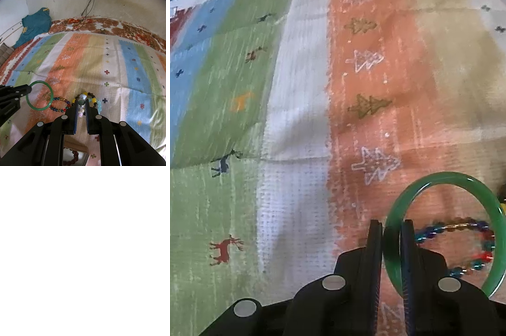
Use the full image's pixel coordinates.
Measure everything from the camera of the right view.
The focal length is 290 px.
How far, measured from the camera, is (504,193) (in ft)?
0.690

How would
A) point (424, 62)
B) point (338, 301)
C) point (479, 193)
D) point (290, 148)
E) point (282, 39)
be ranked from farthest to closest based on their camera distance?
point (282, 39) → point (424, 62) → point (290, 148) → point (479, 193) → point (338, 301)

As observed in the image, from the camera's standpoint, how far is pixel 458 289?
6.9 centimetres

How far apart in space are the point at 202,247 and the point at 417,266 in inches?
8.41

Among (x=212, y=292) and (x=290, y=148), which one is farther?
(x=290, y=148)

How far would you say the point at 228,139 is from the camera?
279mm

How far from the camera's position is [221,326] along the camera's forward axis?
2.37 inches

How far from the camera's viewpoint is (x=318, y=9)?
36.6 cm

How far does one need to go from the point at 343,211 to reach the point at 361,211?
0.59 inches

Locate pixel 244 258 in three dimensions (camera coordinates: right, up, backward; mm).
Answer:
(-80, -74, -221)

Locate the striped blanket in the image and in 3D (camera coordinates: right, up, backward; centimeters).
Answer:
(293, 96), at (-4.9, 7.5, -29.3)

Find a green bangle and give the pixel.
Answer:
(478, 186)

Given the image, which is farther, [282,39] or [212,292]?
[282,39]

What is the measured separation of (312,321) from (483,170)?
0.214 metres

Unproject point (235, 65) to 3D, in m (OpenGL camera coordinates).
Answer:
(-0.137, 0.129, -0.336)

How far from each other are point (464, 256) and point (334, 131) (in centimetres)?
16.0

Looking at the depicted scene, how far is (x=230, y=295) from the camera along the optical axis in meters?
0.207

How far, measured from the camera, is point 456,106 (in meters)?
0.258

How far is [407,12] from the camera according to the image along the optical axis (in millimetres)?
341
